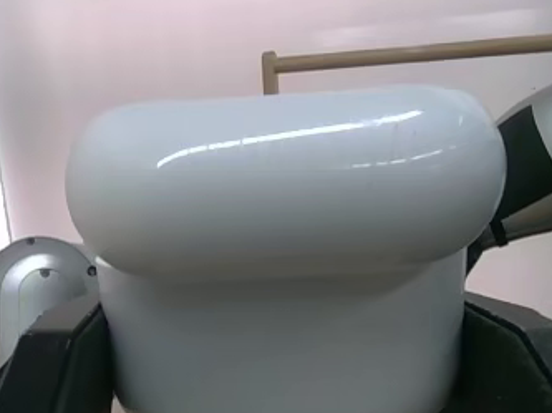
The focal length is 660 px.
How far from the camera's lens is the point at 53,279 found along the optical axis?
0.963 ft

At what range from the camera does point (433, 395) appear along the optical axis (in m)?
0.090

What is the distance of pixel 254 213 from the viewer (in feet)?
0.239

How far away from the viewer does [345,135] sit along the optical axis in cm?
7.5

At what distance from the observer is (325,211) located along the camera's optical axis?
73mm

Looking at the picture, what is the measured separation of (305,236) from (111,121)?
2.7 cm

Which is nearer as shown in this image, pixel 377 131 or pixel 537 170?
pixel 377 131

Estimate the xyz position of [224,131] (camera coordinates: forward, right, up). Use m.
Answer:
(0.075, -0.006, 0.008)

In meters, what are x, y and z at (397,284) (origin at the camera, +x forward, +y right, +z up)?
(0.083, 0.015, -0.010)

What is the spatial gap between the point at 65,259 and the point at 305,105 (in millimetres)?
247

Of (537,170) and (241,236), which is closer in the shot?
(241,236)

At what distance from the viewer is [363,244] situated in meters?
0.075

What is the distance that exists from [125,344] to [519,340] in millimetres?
51

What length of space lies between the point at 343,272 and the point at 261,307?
0.038 feet

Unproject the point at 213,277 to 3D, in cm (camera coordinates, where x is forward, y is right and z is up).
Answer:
(7.8, -0.8, -0.9)

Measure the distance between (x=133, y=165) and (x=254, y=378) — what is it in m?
0.034

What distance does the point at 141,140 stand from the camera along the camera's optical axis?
2.96 inches

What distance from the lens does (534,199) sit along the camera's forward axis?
301mm

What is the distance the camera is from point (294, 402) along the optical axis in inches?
3.46

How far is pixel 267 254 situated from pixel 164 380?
0.026m

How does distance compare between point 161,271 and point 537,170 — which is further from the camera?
point 537,170
